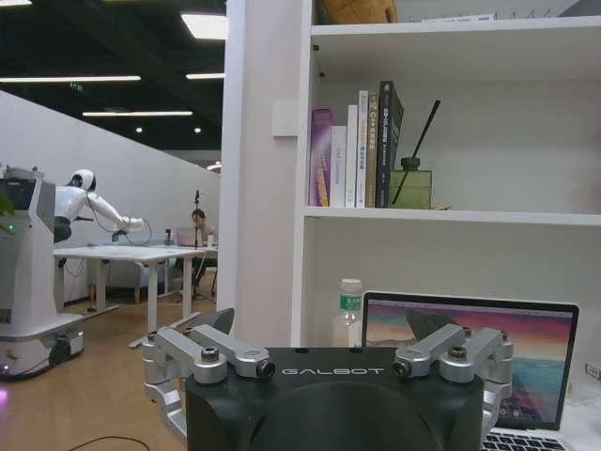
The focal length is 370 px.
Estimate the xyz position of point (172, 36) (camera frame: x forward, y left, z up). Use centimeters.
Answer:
(488.3, 171.4, 258.2)

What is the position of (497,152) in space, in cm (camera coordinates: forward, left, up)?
(88.3, -47.0, 18.7)

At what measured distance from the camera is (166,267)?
15.058 ft

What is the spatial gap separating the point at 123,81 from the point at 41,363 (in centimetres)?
467.9

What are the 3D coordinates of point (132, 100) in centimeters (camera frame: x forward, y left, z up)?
(571.8, 261.7, 202.8)

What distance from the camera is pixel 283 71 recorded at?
954mm

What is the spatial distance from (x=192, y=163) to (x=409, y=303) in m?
5.761

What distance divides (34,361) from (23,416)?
48.3 centimetres

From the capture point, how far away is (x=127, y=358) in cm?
265.8

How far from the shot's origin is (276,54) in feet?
3.136

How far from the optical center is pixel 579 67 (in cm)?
78.8

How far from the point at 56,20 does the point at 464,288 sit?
558.7 centimetres

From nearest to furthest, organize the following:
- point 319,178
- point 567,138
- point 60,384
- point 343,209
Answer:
1. point 343,209
2. point 319,178
3. point 567,138
4. point 60,384

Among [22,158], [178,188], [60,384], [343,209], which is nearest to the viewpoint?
[343,209]

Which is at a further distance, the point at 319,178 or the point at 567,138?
the point at 567,138

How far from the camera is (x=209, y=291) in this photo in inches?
185.94

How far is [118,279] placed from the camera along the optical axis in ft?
14.044

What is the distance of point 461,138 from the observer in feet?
2.932

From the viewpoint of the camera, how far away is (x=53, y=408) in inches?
77.85

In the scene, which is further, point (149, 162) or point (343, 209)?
point (149, 162)

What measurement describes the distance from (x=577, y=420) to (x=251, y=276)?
0.725 metres

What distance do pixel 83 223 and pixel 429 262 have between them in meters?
3.848

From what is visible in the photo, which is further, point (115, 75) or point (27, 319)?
point (115, 75)
